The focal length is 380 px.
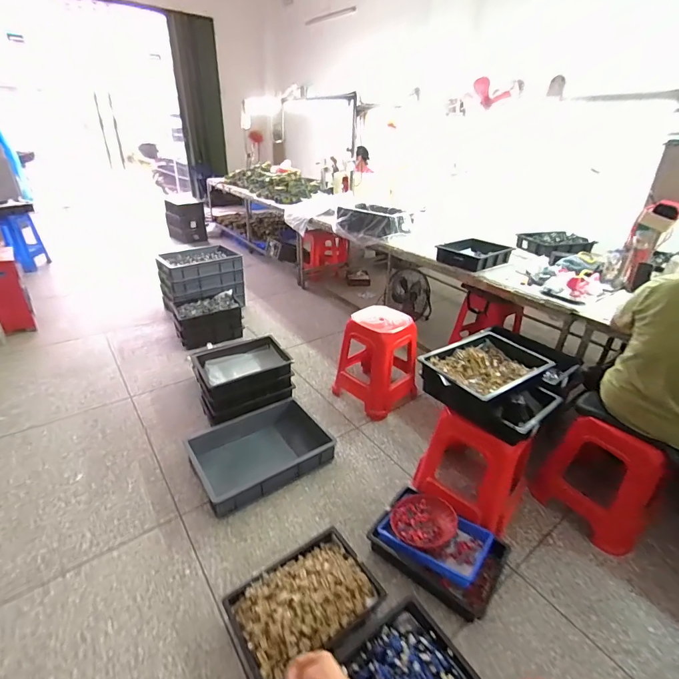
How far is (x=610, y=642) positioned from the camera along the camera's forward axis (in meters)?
1.155

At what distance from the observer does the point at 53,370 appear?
2.181 meters

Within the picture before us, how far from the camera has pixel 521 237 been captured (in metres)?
2.493

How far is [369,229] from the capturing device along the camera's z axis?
2.491 meters

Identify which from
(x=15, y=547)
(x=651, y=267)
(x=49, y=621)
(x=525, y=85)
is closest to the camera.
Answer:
(x=49, y=621)

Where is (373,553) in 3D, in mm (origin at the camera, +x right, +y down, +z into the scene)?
(123, 764, 1349)

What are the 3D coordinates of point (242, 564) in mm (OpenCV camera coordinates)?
(-341, 790, 1325)

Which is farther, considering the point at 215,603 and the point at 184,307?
the point at 184,307

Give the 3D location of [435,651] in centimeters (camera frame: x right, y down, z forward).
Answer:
(25.7, 83.8, 101.2)

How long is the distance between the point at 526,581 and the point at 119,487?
1.592 m

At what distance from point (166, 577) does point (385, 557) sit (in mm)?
751

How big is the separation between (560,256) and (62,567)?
260.6 centimetres

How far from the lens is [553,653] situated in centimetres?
113.5

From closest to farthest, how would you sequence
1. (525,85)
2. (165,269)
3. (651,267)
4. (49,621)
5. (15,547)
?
(49,621) < (15,547) < (651,267) < (525,85) < (165,269)

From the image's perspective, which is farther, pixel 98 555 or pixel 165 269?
pixel 165 269

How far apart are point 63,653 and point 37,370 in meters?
1.619

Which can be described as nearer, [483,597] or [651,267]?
[483,597]

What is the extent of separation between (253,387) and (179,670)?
1.026 m

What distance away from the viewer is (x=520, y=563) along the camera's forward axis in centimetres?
134.8

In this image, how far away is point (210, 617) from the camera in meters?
1.173

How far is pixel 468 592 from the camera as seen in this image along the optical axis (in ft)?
4.053

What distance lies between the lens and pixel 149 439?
5.790 feet

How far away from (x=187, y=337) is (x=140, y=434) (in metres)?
0.764
